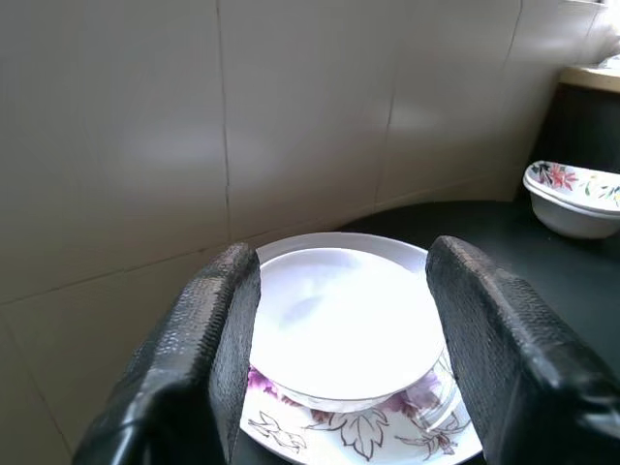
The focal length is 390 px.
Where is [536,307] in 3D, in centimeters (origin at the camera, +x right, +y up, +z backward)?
(3.8, -1.3, -6.6)

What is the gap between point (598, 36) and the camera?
23.73 inches

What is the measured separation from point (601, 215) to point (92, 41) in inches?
19.13

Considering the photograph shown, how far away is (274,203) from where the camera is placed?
1.287 ft

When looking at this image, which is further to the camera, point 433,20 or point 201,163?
point 433,20

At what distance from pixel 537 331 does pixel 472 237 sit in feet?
1.291

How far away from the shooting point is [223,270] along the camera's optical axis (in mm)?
80

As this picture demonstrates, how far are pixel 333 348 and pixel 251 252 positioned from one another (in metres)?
0.186

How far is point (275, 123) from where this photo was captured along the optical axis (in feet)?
1.161

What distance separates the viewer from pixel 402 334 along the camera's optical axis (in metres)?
0.263

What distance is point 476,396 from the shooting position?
0.245 ft

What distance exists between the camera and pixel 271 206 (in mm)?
393

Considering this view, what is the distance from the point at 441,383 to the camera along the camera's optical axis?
238 mm

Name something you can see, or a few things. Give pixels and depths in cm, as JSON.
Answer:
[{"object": "floral-patterned plate", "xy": [358, 431], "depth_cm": 21.7}, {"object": "white bowl", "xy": [338, 325], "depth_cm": 28.0}]

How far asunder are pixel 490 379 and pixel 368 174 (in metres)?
0.392

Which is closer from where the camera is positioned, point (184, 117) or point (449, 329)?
point (449, 329)

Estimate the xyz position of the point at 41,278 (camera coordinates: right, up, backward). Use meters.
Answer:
(-0.207, -0.039, -0.300)

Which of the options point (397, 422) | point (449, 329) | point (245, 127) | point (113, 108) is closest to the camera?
point (449, 329)
